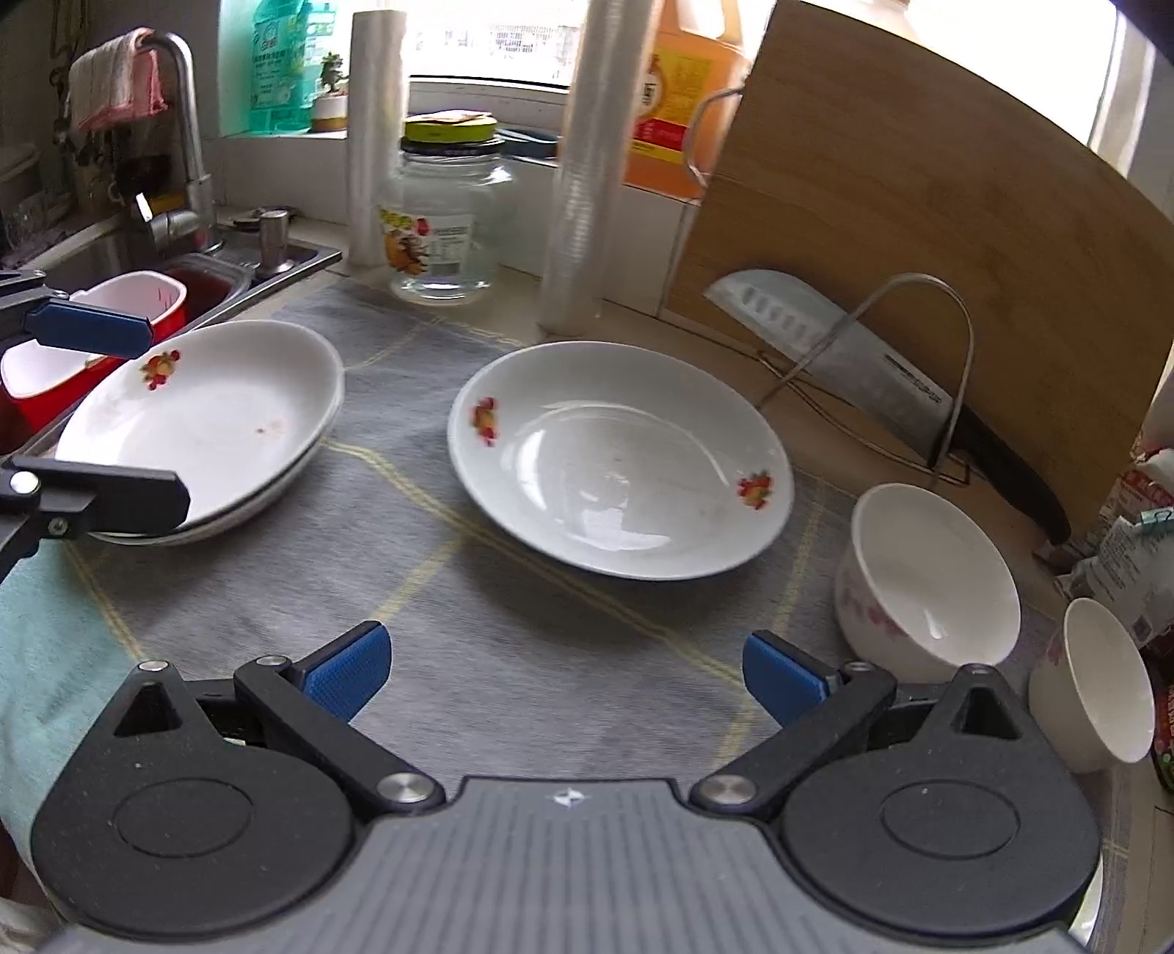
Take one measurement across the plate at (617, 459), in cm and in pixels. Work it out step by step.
Real size ~ 18.0 cm
Edge pixels: (450, 415), (791, 505)
Size in pixels = sqrt((791 - 450)**2 + (505 - 415)**2) = 353 px
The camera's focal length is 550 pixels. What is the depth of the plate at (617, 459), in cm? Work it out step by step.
Distance = focal length * real size / size in pixels = 550 * 18.0 / 353 = 28.0 cm
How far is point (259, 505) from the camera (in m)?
0.22
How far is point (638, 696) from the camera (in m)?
0.22
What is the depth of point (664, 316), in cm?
44.1
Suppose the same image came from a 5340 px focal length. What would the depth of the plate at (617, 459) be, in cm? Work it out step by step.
Distance = focal length * real size / size in pixels = 5340 * 18.0 / 353 = 272.3 cm
